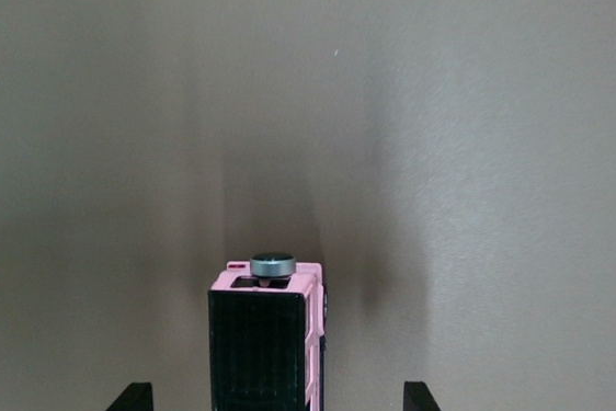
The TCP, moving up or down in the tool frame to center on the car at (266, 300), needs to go three centimetres up.
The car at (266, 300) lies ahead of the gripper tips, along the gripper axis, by two centimetres.
